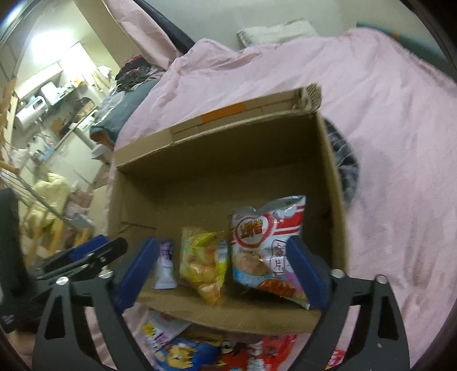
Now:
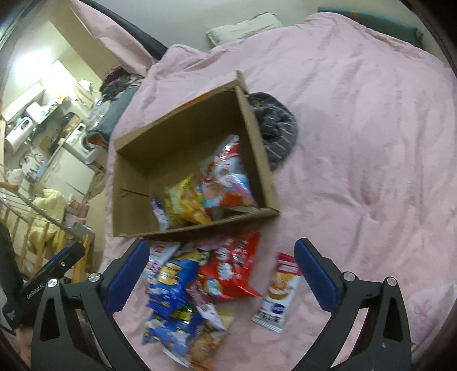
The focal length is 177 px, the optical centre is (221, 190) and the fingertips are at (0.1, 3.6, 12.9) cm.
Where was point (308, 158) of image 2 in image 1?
[369, 221]
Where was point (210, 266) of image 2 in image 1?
[237, 357]
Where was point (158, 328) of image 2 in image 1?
out of view
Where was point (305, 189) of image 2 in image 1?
[362, 264]
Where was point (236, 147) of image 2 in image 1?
[301, 215]
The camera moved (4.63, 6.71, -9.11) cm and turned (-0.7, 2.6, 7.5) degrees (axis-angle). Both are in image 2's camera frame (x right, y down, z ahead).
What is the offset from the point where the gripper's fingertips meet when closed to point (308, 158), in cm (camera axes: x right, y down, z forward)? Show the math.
In image 1: (369, 221)
Lens distortion: too large to triangulate
Depth ≈ 27.1 cm
Right of the camera ≈ 14.8 cm
Down from the camera ≈ -5.3 cm
Offset = (right, down, depth) − fingertips = (14.8, -5.3, 27.1) − (0.1, 3.6, 12.9) = (14.7, -8.9, 14.2) cm
Between the fingers? no
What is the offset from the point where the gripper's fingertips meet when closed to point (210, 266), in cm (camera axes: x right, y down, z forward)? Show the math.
In image 1: (237, 357)
Lens distortion: too large to triangulate
Depth ≈ 21.2 cm
Right of the camera ≈ -1.4 cm
Down from the camera ≈ 9.9 cm
Offset = (right, down, depth) − fingertips = (-1.4, 9.9, 21.2) − (0.1, 3.6, 12.9) = (-1.5, 6.3, 8.3) cm
Between the fingers? no
